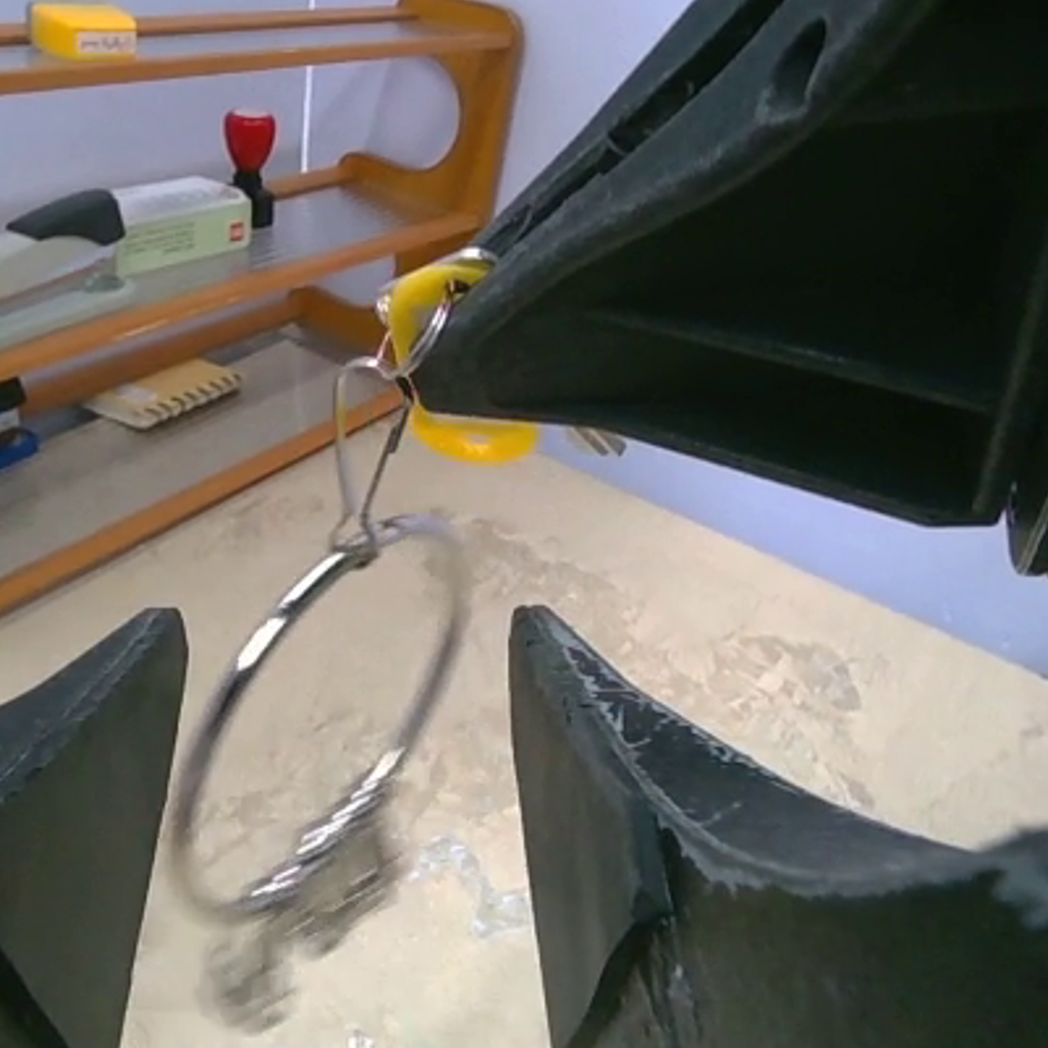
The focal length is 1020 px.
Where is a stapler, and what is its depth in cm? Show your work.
Pixel: (35, 279)
Edge pixels: (0, 234), (33, 334)
Size in the image = √((33 - 0)² + (334 - 234)²) = 105 px
Physical size ≈ 5.3 cm
Depth = focal length · physical size / size in the image = 1020 · 5.3 / 105 = 51.5 cm
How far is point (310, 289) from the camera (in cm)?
93.8
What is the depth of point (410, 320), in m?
0.150
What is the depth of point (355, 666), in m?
0.563
